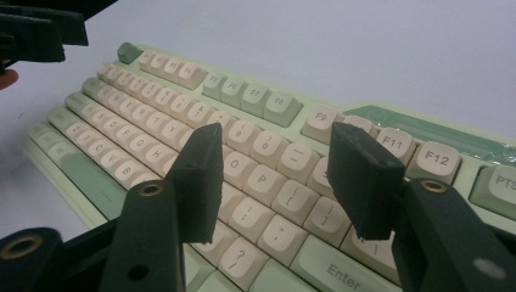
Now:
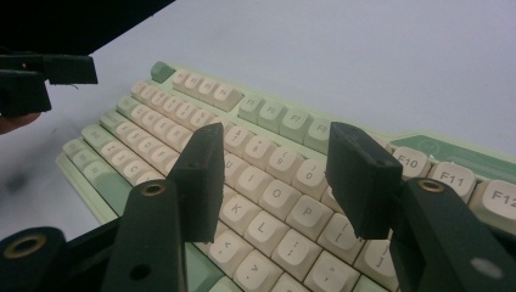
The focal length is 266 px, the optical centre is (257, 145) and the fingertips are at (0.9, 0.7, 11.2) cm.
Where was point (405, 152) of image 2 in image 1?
[354, 120]
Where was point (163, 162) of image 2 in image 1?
[127, 140]
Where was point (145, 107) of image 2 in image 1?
[111, 88]
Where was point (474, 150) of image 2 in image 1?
[417, 117]
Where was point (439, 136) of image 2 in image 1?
[387, 106]
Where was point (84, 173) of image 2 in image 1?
[48, 154]
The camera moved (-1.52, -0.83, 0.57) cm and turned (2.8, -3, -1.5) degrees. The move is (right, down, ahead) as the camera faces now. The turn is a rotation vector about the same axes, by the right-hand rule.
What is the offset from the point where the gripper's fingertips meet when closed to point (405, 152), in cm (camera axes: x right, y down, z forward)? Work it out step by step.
Same point in image 1: (354, 120)
Lens distortion: small
Corrected for the turn = (354, 120) rotated by (-2.8, 3, 1.5) degrees = (370, 135)
Disparity in x = 370 − 405 = -35 px
Pixels from centre = 370 − 257 = 113 px
Depth = (focal length × move right − pixels from centre × move ahead) / disparity = (266 × (-1.52) − 113 × 0.57) / (-35) = (-404.32 − 64.41) / (-35) = -468.73 / (-35) = 13.4 cm
Right of the camera = (x − centre x) × depth / focal length = (405 − 257) × 13.4 / 266 = 7.5 cm
Down from the camera = (y − centre y) × depth / focal length = (152 − 145) × 13.4 / 266 = 0.4 cm
From the fingertips = (right, down, depth) − fingertips = (7.5, 0.4, 13.4) − (0.9, 0.7, 11.2) = (6.6, -0.3, 2.2) cm
Would closing now pinch that exact spot? no
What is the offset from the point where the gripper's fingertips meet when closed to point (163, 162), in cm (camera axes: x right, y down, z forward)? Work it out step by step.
Same point in image 1: (127, 140)
Lens distortion: small
Corrected for the turn = (127, 140) rotated by (-2.8, 3, 1.5) degrees = (144, 150)
Disparity in x = 144 − 163 = -19 px
Pixels from centre = 144 − 257 = -113 px
Depth = (focal length × move right − pixels from centre × move ahead) / disparity = (266 × (-1.52) − (-113) × 0.57) / (-19) = (-404.32 − (-64.41)) / (-19) = -339.91 / (-19) = 17.9 cm
Right of the camera = (x − centre x) × depth / focal length = (163 − 257) × 17.9 / 266 = -6.3 cm
Down from the camera = (y − centre y) × depth / focal length = (162 − 145) × 17.9 / 266 = 1.1 cm
From the fingertips = (right, down, depth) − fingertips = (-6.3, 1.1, 17.9) − (0.9, 0.7, 11.2) = (-7.2, 0.4, 6.7) cm
Would closing now pinch that exact spot? no
